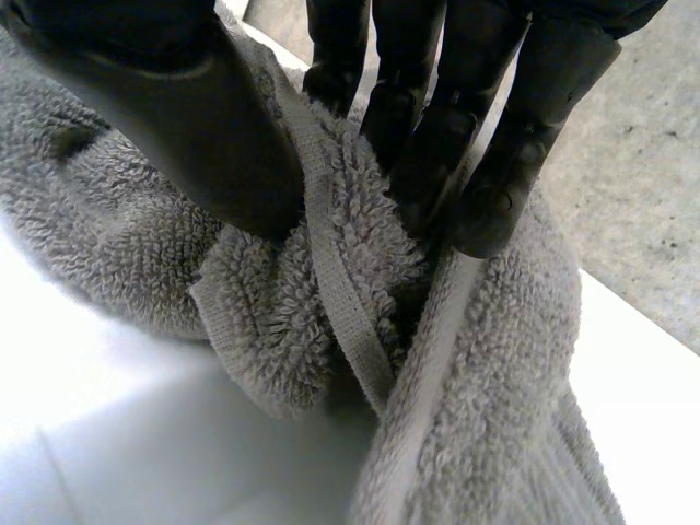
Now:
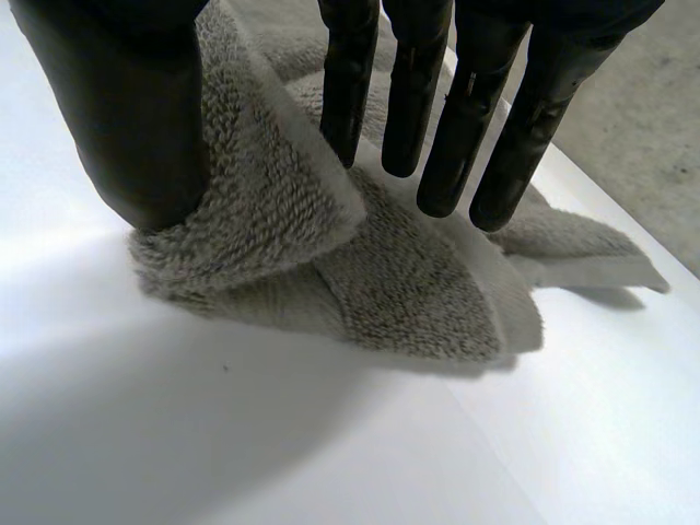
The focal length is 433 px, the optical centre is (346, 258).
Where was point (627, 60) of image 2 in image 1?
[587, 130]
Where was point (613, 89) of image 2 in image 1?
[577, 160]
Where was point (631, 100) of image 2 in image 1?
[600, 171]
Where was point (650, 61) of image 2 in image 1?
[612, 130]
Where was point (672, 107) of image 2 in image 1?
[646, 177]
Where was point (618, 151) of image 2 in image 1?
[595, 227]
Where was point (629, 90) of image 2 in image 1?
[595, 161]
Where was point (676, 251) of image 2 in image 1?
[684, 338]
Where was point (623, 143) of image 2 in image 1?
[600, 218]
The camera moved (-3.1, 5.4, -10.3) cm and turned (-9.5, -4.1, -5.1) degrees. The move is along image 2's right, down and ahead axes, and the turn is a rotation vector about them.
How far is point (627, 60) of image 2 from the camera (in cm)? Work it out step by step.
In image 1: (587, 130)
Lens distortion: small
Corrected for the turn = (587, 130) rotated by (9.5, 4.1, 5.1) degrees = (662, 66)
Parallax in x = 662 - 627 = 35 px
Pixels from centre = 662 - 346 = 316 px
Depth = (focal length · move right - pixels from centre · move ahead) / parallax = (433 · (-3.1) - 316 · (-10.3)) / 35 = (-1342.3 - (-3254.8)) / 35 = 1912.5 / 35 = 54.6 cm
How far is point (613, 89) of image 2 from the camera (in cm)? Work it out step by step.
In image 1: (577, 160)
Lens distortion: small
Corrected for the turn = (577, 160) rotated by (9.5, 4.1, 5.1) degrees = (644, 100)
Parallax in x = 644 - 613 = 31 px
Pixels from centre = 644 - 346 = 298 px
Depth = (focal length · move right - pixels from centre · move ahead) / parallax = (433 · (-3.1) - 298 · (-10.3)) / 31 = (-1342.3 - (-3069.4)) / 31 = 1727.1 / 31 = 55.7 cm
